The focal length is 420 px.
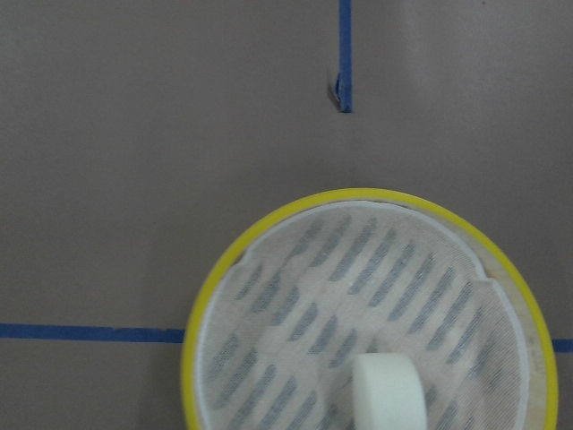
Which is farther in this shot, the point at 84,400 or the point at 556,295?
the point at 556,295

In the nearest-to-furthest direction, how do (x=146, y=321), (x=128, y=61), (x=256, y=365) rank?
(x=256, y=365), (x=146, y=321), (x=128, y=61)

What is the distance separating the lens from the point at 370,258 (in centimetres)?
28.3

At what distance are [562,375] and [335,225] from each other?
0.198 m

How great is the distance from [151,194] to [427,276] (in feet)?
0.680

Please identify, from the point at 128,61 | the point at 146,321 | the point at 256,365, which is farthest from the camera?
the point at 128,61

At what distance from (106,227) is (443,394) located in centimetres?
26.3

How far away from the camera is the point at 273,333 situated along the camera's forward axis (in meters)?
0.273

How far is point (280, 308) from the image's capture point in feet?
0.905

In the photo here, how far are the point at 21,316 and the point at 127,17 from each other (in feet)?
0.793

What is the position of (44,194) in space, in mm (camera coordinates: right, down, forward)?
(-180, -16, 309)

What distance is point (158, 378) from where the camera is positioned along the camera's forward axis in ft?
0.958

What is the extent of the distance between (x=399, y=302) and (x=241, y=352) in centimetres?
11.1

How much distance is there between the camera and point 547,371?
9.77 inches

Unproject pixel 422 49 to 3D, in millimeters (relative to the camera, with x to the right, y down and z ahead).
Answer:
(110, -136, 337)

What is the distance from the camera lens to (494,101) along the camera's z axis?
33.2 cm

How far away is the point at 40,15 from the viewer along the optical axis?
329mm

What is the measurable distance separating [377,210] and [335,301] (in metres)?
0.067

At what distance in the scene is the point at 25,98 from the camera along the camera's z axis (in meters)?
0.319

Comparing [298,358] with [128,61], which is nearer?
[298,358]

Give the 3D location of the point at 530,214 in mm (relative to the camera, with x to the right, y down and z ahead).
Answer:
(188, -2, 320)

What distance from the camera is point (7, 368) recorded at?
28.9 centimetres

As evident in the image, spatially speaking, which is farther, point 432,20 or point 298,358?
point 432,20
